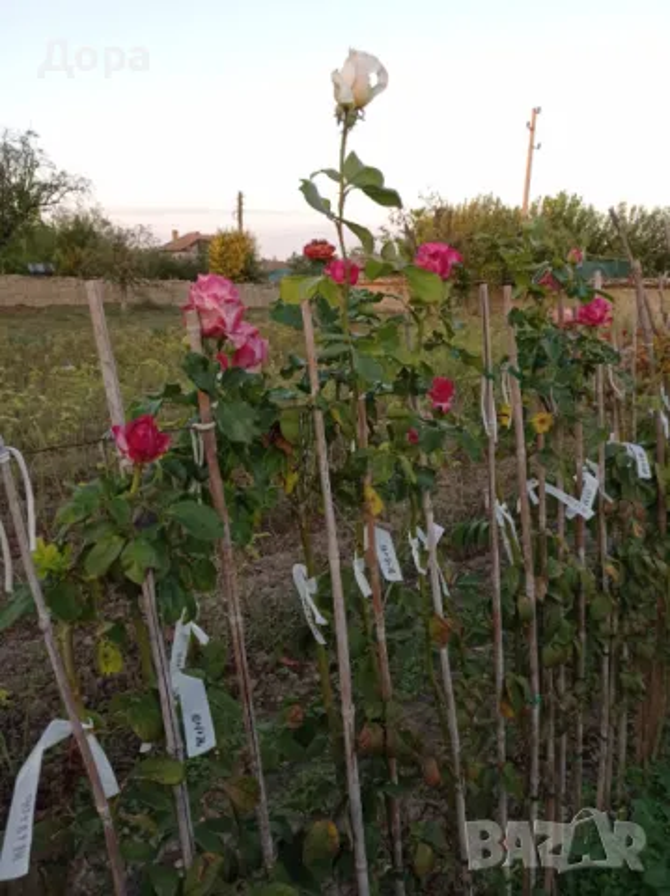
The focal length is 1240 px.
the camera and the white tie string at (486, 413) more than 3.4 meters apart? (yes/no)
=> no
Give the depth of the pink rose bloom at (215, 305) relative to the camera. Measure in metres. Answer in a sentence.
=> The pink rose bloom at (215, 305) appears at a camera distance of 1.87 meters.
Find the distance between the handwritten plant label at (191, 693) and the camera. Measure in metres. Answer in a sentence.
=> Seen from the camera, the handwritten plant label at (191, 693) lies at a depth of 2.00 meters.
